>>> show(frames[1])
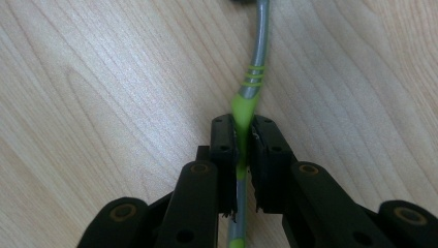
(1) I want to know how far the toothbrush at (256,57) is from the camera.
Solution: Approximately 0.098 m.
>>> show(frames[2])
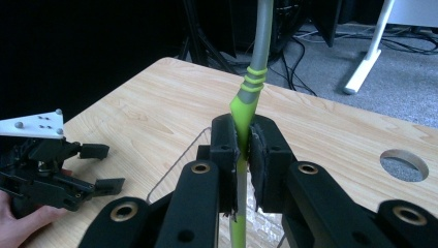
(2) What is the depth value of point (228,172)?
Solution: 0.079 m.
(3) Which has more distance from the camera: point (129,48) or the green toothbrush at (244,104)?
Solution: Point (129,48) is more distant.
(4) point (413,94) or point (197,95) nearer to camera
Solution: The closer one is point (197,95).
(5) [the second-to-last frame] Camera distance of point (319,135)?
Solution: 0.110 m, roughly.
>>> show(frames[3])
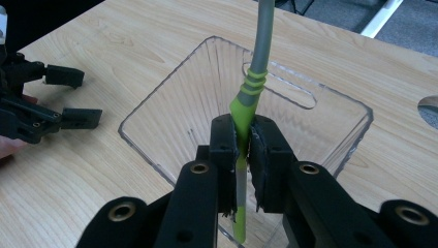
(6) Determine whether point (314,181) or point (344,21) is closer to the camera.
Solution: That would be point (314,181).
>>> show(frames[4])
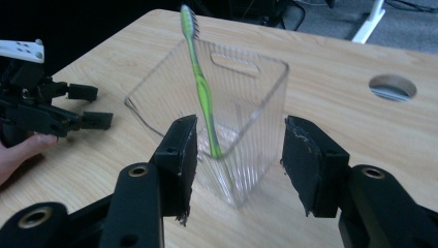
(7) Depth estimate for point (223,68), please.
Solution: That's 0.214 m.
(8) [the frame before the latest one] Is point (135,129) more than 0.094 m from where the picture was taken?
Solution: yes
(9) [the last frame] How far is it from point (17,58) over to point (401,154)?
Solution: roughly 0.410 m
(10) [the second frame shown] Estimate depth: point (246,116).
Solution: Close to 0.096 m.
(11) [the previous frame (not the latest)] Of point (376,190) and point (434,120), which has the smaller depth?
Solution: Looks like point (376,190).
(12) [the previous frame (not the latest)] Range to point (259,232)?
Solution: I'd say 0.188 m.
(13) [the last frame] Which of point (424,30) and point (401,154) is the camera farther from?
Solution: Looks like point (424,30).
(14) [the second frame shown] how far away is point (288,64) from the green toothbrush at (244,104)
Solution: Around 1.650 m, point to point.
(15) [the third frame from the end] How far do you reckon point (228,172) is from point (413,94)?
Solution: They're about 1.548 m apart.
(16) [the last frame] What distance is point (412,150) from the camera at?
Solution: 0.224 m.
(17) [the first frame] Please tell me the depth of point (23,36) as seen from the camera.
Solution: Approximately 0.098 m.
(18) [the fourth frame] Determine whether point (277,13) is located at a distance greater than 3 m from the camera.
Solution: no
